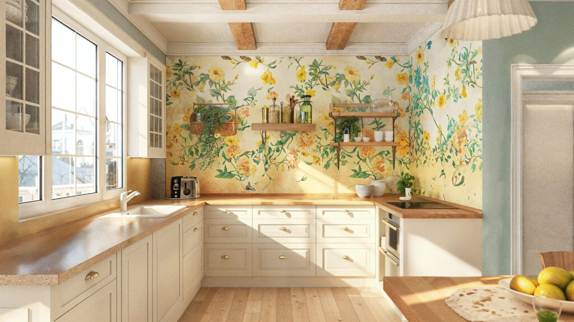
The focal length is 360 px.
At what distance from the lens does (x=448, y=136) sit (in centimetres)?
327

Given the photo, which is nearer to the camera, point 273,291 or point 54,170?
point 54,170

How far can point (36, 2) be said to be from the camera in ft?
5.74

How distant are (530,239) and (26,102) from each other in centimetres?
340

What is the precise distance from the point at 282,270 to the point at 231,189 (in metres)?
1.11

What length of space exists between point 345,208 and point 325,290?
0.83 m

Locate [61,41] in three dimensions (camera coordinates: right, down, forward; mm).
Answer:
(-1515, -806, 2457)

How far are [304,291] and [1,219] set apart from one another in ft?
8.35

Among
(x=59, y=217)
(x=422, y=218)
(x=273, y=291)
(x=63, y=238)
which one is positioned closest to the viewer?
(x=63, y=238)

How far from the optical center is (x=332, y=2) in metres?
2.93

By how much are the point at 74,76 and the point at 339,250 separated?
2.73m

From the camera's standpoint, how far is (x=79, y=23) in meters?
2.59

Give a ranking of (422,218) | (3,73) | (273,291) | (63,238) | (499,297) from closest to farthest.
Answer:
(499,297), (3,73), (63,238), (422,218), (273,291)

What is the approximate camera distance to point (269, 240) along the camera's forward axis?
11.9 ft

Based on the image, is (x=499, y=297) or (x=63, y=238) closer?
(x=499, y=297)

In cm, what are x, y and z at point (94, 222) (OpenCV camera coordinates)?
(-129, 42, 245)

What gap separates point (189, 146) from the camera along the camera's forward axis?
4.16 metres

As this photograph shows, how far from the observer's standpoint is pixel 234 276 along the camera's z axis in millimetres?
3656

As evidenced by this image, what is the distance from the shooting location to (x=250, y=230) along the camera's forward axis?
363 cm

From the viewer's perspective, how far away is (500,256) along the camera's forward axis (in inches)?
105

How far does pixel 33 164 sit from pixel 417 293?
88.1 inches

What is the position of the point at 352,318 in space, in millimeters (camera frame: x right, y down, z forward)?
(528, 1275, 2949)

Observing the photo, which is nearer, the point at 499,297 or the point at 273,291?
the point at 499,297
